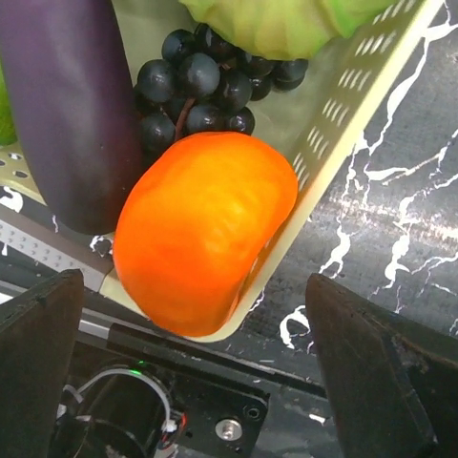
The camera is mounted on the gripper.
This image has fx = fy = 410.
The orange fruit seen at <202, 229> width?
around 0.053 metres
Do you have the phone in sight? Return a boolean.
false
